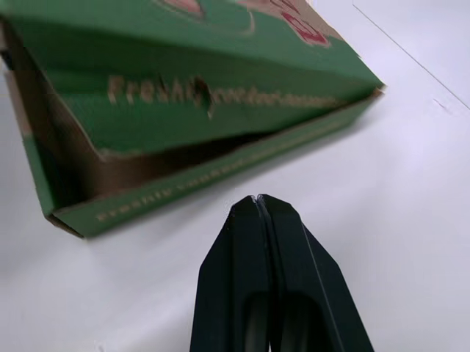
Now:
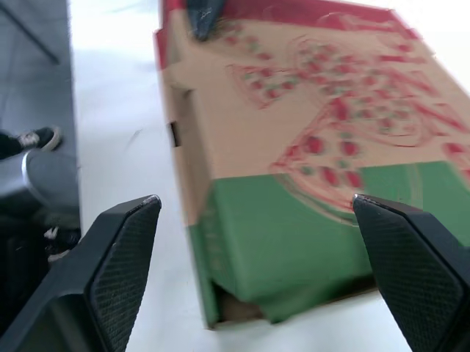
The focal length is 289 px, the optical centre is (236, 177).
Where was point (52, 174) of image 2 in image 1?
out of view
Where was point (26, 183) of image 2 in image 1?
out of view
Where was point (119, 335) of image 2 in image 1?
on the gripper
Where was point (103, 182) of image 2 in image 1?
out of view
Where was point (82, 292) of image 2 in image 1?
on the gripper
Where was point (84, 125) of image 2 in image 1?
out of view
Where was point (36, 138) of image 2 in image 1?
out of view
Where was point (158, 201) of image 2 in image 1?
on the gripper
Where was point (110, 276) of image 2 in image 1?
on the gripper
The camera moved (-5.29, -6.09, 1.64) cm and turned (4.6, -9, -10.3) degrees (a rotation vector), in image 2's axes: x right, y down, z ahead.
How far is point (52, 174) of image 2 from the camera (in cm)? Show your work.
In image 1: out of view, so can't triangulate
Estimated depth ≈ 35.3 cm
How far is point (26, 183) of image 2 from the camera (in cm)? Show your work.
In image 1: out of view, so can't triangulate
Estimated depth ≈ 32.4 cm
